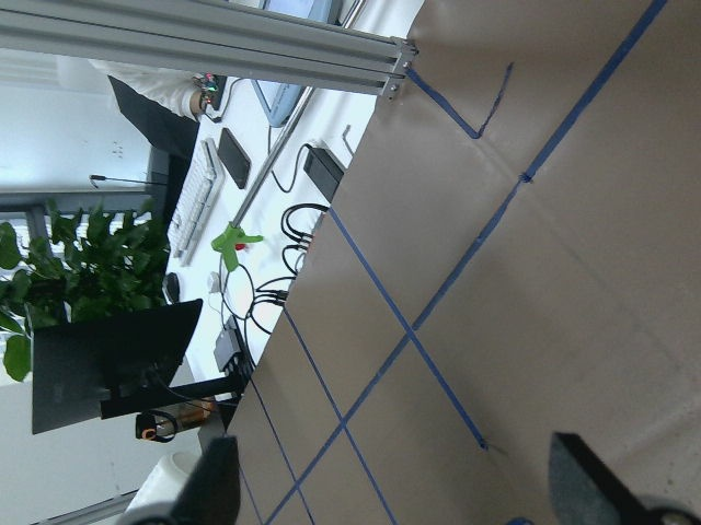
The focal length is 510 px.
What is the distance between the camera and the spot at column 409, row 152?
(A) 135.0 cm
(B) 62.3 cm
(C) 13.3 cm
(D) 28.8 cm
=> (B) 62.3 cm
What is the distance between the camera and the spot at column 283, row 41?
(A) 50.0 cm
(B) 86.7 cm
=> (A) 50.0 cm
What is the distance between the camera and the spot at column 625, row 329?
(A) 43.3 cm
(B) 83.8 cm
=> (A) 43.3 cm
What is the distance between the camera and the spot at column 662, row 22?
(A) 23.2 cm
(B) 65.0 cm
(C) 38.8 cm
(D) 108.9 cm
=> (C) 38.8 cm
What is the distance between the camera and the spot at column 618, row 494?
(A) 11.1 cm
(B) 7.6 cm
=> (A) 11.1 cm
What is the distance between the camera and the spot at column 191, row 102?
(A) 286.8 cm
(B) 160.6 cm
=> (B) 160.6 cm
